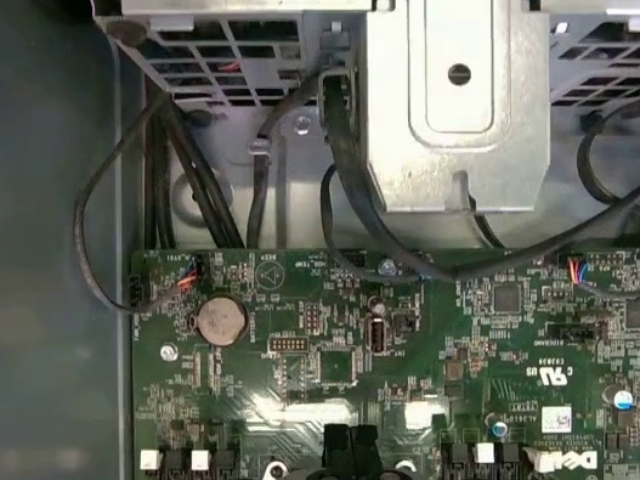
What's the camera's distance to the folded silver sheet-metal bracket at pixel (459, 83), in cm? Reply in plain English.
From where the picture was taken, the folded silver sheet-metal bracket at pixel (459, 83) is about 12.7 cm away.
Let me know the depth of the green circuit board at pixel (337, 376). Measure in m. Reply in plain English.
The green circuit board at pixel (337, 376) lies at roughly 0.206 m from the camera.
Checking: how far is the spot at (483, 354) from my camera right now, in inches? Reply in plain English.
Looking through the camera, the spot at (483, 354) is about 8.1 in away.
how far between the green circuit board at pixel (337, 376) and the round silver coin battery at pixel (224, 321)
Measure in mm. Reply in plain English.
The green circuit board at pixel (337, 376) and the round silver coin battery at pixel (224, 321) are 54 mm apart.
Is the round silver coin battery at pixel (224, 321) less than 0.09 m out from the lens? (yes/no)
no
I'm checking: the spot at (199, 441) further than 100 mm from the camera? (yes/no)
yes
